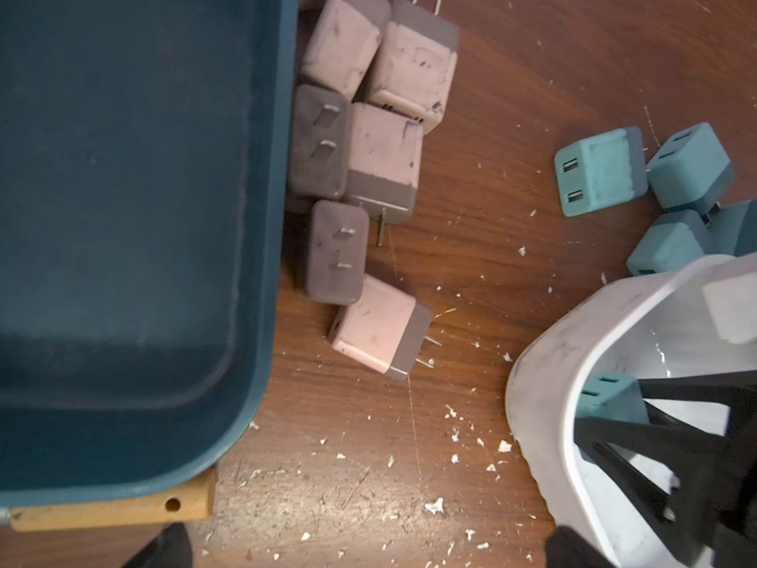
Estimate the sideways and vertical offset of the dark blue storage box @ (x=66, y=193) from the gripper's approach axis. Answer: 13.6 centimeters left, then 5.6 centimeters up.
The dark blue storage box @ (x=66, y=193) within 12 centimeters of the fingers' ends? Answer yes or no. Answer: No.
